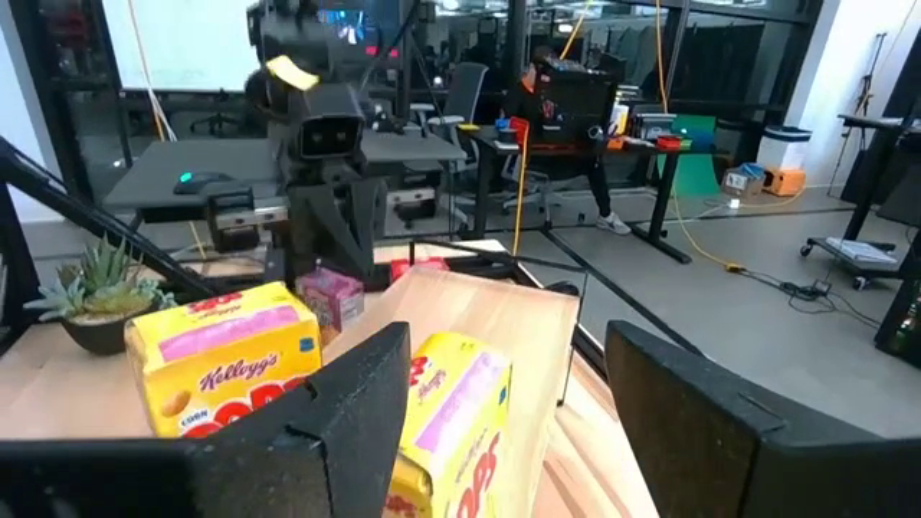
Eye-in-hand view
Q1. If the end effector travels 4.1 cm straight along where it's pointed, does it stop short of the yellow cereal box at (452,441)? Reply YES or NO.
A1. NO

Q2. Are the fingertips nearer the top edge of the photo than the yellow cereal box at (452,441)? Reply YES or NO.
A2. YES

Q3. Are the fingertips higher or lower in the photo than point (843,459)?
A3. higher

